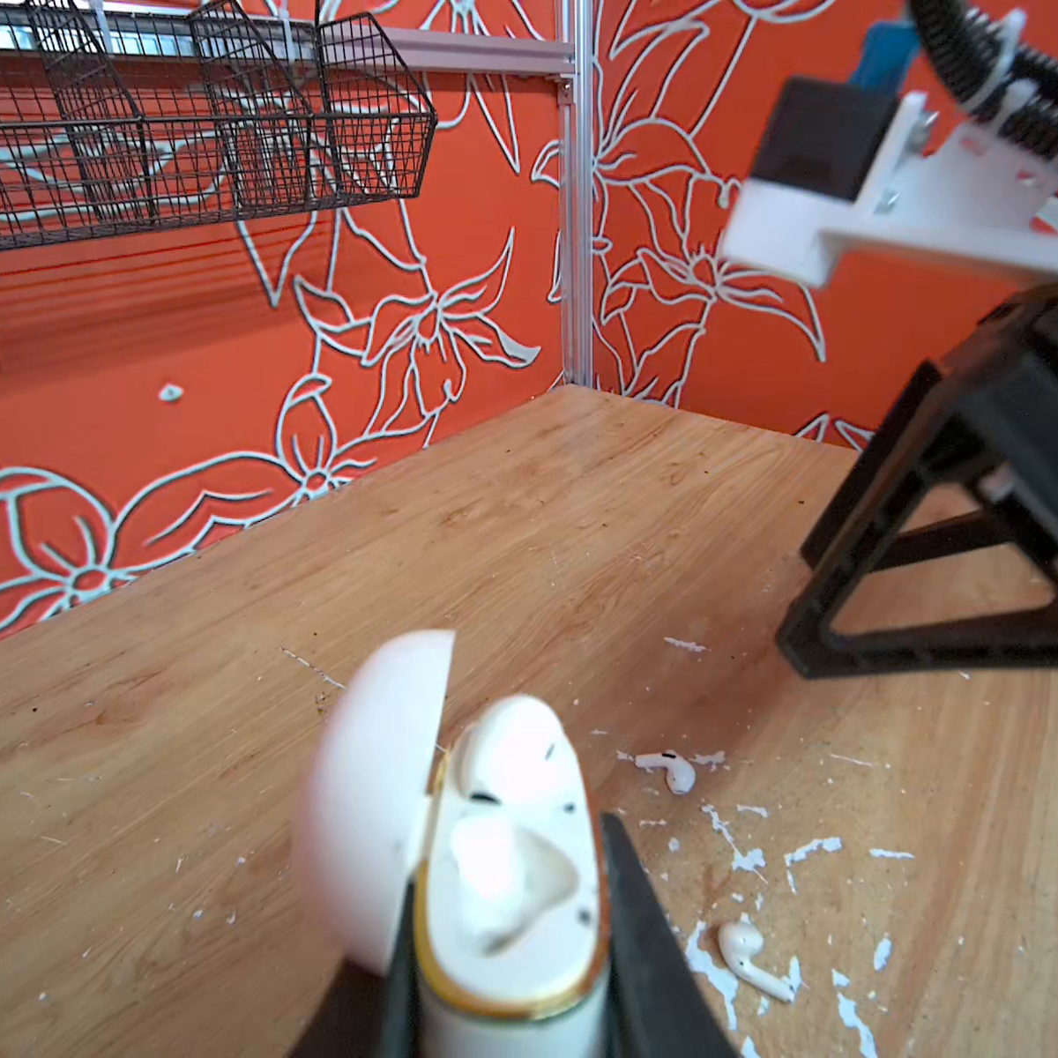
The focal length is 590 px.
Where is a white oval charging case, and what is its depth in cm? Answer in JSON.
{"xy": [484, 824], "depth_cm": 7.1}
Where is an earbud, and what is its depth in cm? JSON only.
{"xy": [736, 935], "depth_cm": 26.1}
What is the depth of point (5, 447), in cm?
47.6
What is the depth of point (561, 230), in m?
0.863
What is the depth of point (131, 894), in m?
0.296
